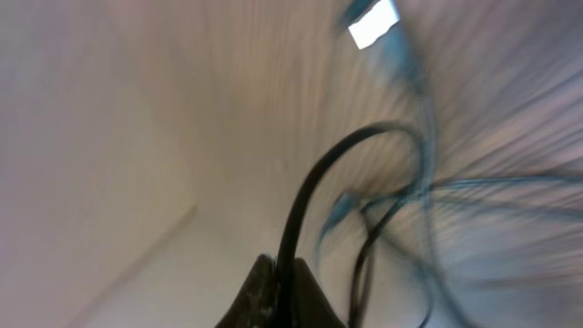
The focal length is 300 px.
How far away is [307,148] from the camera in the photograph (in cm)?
31.1

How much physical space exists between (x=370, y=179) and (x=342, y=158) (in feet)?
0.103

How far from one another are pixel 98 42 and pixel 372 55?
35.2 centimetres

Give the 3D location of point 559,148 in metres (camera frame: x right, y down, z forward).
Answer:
(0.132, -0.007, 0.143)

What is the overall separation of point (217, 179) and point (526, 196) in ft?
1.855

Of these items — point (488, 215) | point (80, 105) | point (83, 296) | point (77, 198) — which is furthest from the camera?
point (83, 296)

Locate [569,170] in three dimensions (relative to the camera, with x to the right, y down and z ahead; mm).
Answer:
(141, 4, 147)

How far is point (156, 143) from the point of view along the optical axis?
1.756 ft

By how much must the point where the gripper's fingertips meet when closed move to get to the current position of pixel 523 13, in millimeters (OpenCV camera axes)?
(95, -95, 23)

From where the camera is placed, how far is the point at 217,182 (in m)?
0.660

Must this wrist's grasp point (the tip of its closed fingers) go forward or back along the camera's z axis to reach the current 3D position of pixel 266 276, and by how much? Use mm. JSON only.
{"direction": "back", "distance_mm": 19}

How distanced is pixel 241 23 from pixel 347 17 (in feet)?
0.344

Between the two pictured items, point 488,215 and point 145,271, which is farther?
point 145,271

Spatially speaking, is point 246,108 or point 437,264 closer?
point 437,264

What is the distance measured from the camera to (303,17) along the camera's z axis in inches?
7.70

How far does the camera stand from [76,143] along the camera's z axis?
41.7 centimetres

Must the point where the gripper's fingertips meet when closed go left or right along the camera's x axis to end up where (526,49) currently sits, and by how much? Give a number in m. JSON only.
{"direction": "right", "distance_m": 0.102}

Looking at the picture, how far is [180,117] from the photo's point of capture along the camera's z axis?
54.0cm

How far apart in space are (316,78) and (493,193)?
0.473 feet

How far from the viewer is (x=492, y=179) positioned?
181 millimetres

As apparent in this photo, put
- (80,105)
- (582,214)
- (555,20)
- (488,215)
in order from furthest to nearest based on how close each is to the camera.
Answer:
(80,105) > (488,215) > (582,214) > (555,20)

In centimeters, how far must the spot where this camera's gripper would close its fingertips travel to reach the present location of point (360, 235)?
29.4

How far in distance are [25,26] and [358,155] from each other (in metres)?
0.364

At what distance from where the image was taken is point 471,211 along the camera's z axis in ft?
0.695

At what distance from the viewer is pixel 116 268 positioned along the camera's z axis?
0.602 meters

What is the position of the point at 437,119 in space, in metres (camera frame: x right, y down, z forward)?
(0.090, -0.026, 0.179)

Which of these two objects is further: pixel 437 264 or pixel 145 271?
pixel 145 271
